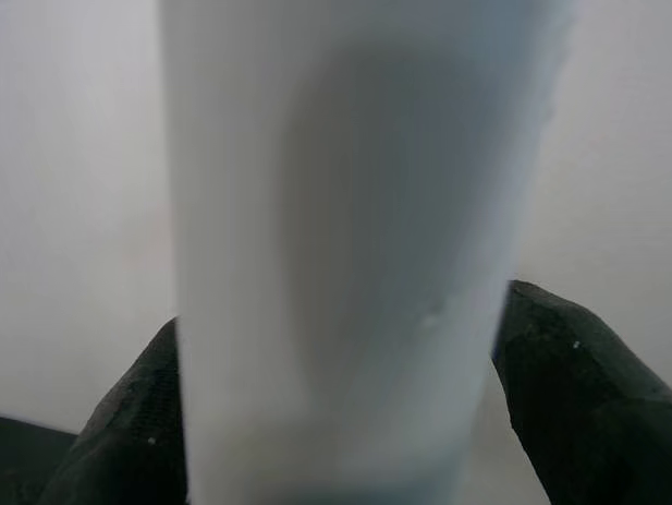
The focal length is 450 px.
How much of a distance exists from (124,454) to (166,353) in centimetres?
1.9

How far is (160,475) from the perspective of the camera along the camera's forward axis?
0.204 ft

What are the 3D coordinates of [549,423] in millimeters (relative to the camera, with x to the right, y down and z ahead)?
(34, 27, 70)

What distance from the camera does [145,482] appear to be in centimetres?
6.1

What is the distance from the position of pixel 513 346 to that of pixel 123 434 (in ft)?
0.211

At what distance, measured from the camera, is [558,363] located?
0.227ft

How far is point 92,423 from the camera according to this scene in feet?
0.219

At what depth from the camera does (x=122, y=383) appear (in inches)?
2.96

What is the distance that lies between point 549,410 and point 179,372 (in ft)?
0.197

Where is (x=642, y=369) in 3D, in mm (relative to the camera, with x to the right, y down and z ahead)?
(45, 17, 66)

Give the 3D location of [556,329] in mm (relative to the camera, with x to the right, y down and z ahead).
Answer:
(36, 13, 72)

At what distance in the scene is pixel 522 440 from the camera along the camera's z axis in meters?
0.077

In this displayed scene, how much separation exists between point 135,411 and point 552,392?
0.064 metres

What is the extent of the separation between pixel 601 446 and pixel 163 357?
0.224 feet

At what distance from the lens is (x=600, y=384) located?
0.207ft

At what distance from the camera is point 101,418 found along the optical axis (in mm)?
66

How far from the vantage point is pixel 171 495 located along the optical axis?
0.206 ft
